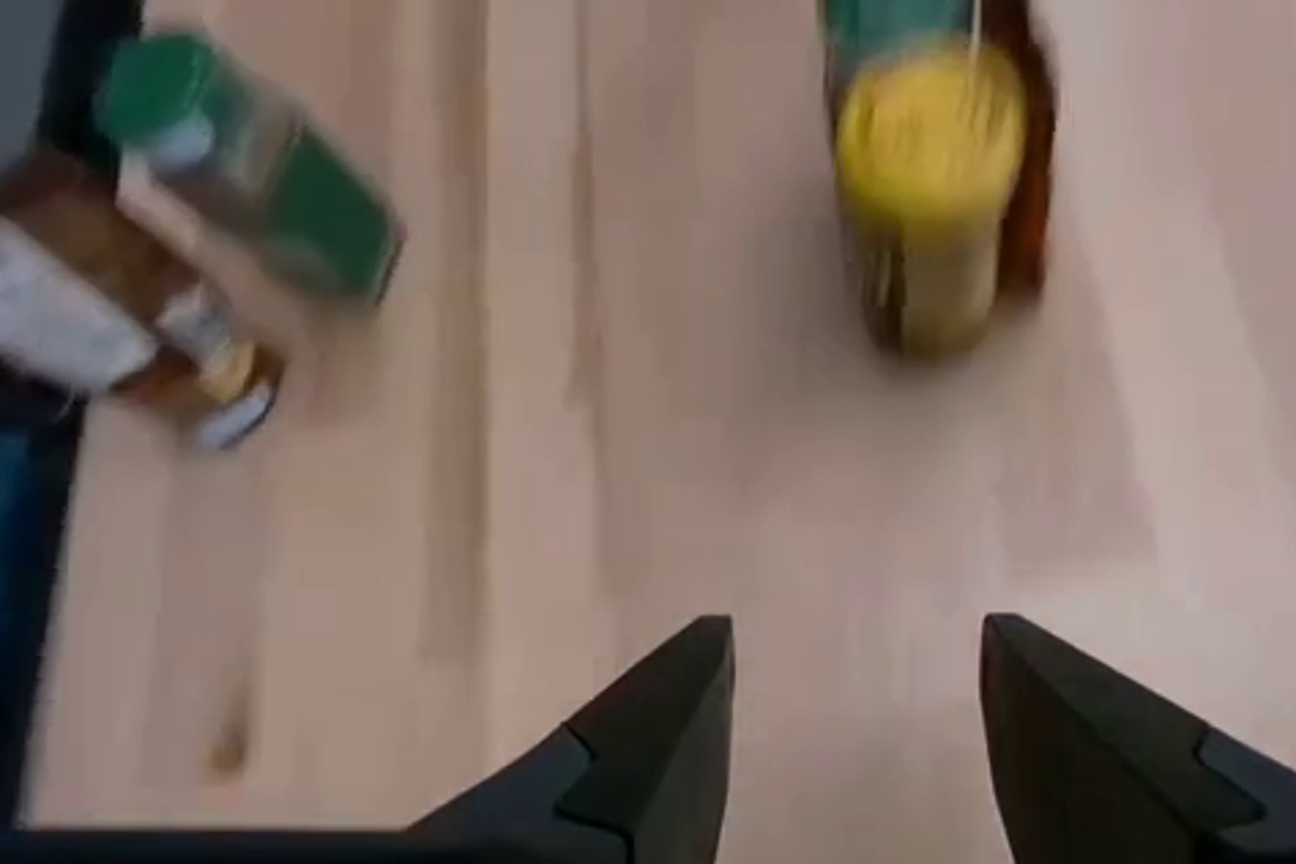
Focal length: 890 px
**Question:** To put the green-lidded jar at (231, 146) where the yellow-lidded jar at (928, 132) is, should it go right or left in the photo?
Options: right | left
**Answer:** right

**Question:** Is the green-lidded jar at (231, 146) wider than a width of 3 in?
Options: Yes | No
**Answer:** No

